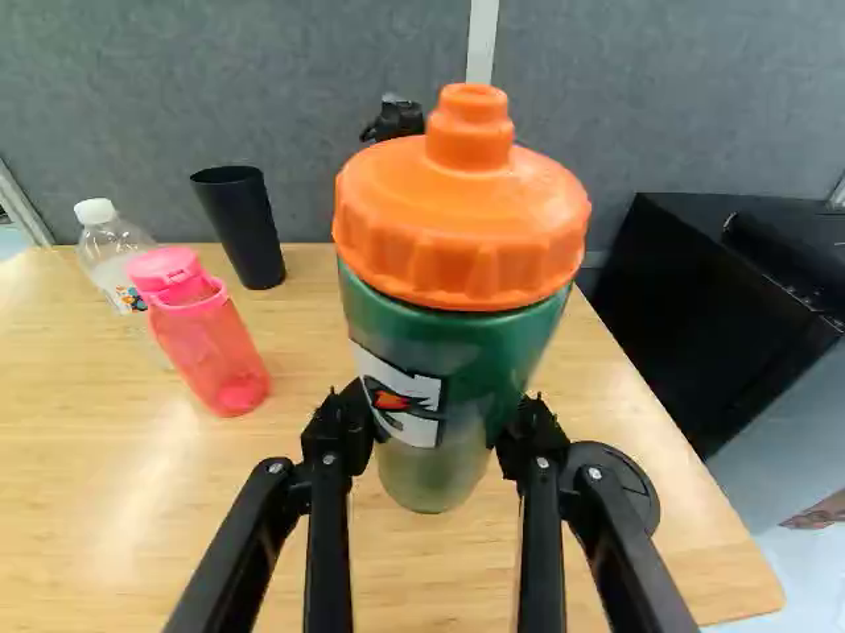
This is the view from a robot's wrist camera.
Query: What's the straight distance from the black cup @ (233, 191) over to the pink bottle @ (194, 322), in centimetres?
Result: 25.5
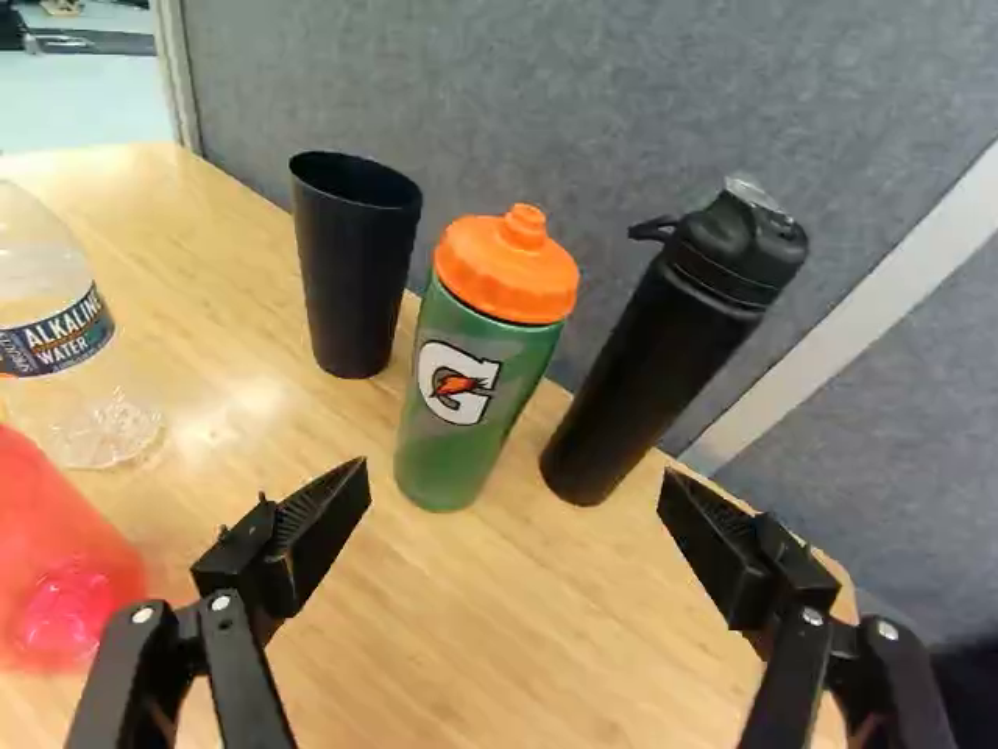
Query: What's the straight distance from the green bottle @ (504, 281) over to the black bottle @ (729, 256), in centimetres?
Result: 11.7
